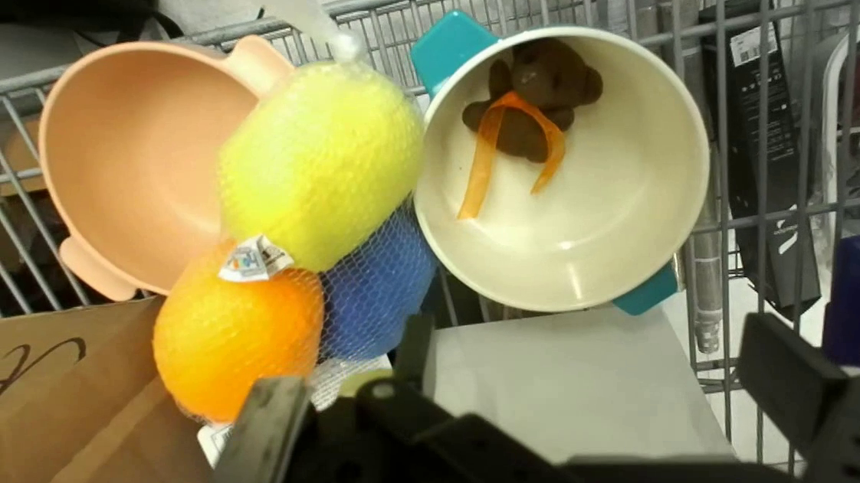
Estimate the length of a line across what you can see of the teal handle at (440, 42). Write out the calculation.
Actual span ≈ 1.9 cm
Endpoints: (429, 30), (461, 66)
Apparent span = √((461 − 429)² + (66 − 30)²) = 48 px
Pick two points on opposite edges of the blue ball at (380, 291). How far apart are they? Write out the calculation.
Actual span ≈ 6.3 cm
Endpoints: (321, 342), (430, 250)
Apparent span = √((430 − 321)² + (342 − 250)²) = 143 px
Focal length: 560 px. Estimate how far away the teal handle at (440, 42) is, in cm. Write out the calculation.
Depth = focal length × actual span ÷ apparent span = 560 × 1.9 ÷ 48 = 22.2 cm
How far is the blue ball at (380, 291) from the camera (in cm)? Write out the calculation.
Depth = focal length × actual span ÷ apparent span = 560 × 6.3 ÷ 143 = 24.7 cm
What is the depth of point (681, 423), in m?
0.227
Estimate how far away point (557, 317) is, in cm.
31.0
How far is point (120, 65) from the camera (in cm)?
24.3
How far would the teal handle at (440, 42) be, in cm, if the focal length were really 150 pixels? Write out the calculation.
Depth = focal length × actual span ÷ apparent span = 150 × 1.9 ÷ 48 = 5.9 cm
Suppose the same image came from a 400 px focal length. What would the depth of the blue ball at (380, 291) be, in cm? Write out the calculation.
Depth = focal length × actual span ÷ apparent span = 400 × 6.3 ÷ 143 = 17.6 cm
